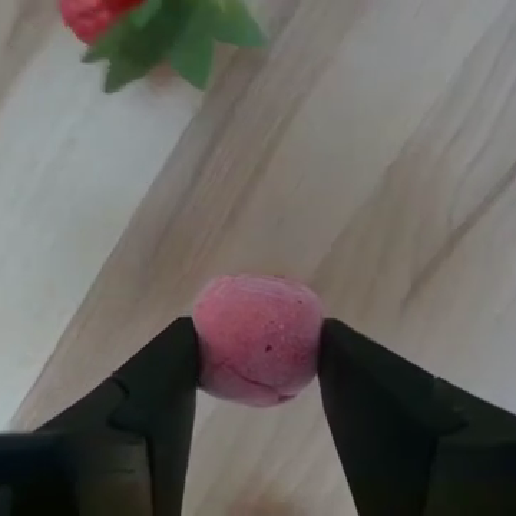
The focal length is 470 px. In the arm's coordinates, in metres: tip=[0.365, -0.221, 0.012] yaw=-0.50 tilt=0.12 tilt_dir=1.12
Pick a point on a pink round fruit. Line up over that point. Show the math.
Pink round fruit: at (257, 340)
Spot straight below the gripper: (263, 343)
Gap right in the image ≈ -0.002 m
Gap up in the image ≈ 0.005 m
Image right, in the arm's axes = (cos(yaw), sin(yaw)) = (cos(-0.50), sin(-0.50)) = (0.878, -0.479)
Image up, in the arm's axes = (-sin(yaw), cos(yaw)) = (0.479, 0.878)
Move = gap right · image right + gap up · image up = -0.002 · (0.878, -0.479) + 0.005 · (0.479, 0.878) = (0.001, 0.005) m
New position = tip + move = (0.365, -0.221) + (0.001, 0.005) = (0.366, -0.216) m
Length of the move = √(0.001² + 0.005²) = 0.005 m
Lined up before moving (within 0.02 m)? 0.005 < 0.02, so yes
